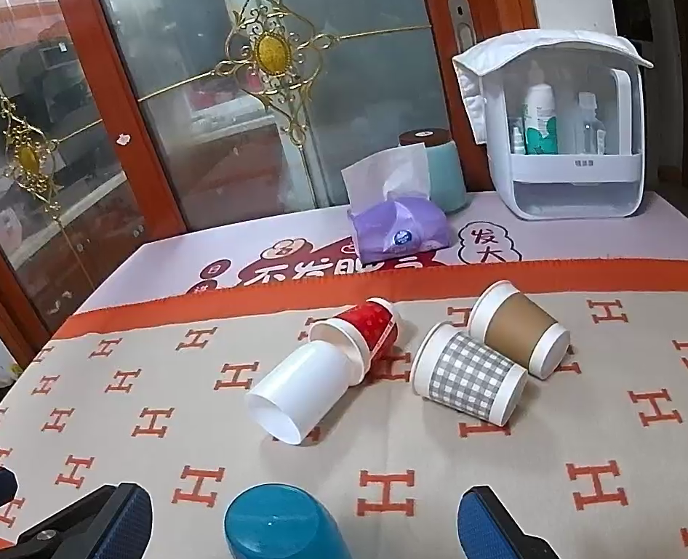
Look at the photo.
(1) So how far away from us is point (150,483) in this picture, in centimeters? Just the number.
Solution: 38.0
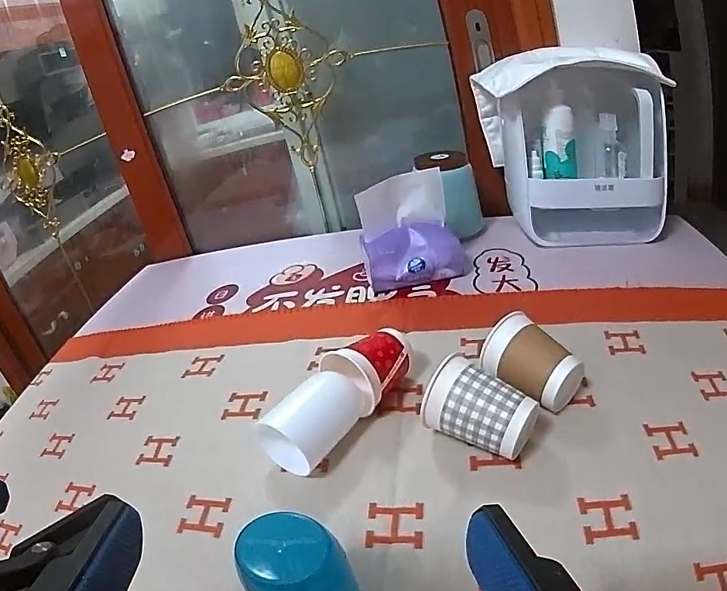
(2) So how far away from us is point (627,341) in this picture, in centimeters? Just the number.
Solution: 50.3
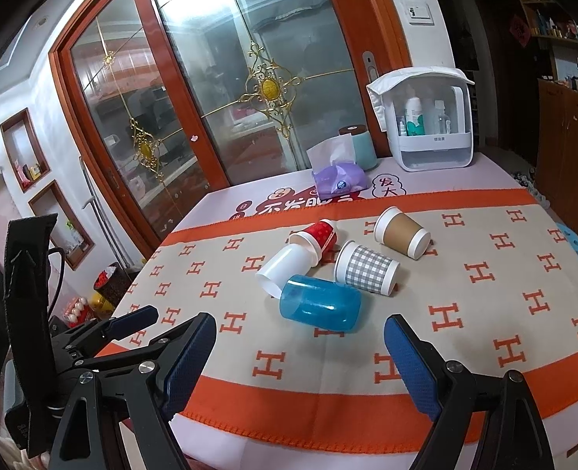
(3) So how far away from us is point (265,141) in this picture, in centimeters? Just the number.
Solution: 90.1
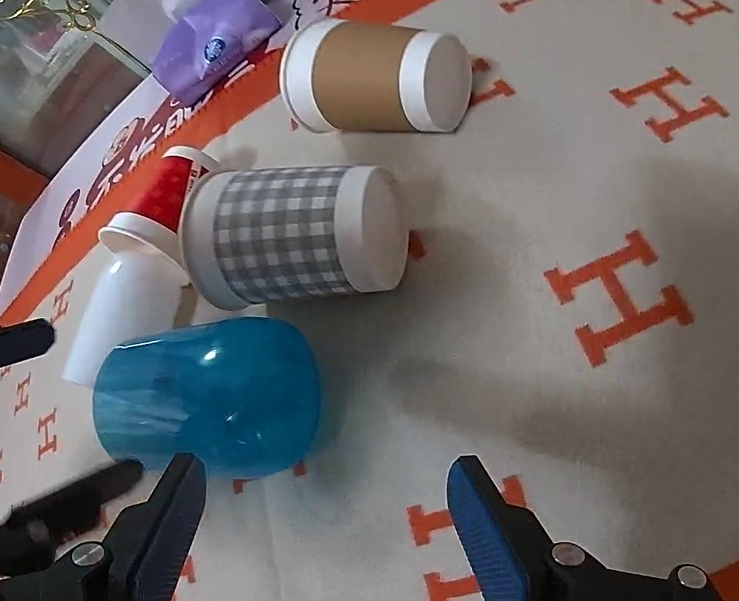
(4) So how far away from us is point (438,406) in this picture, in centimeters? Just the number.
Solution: 18.1
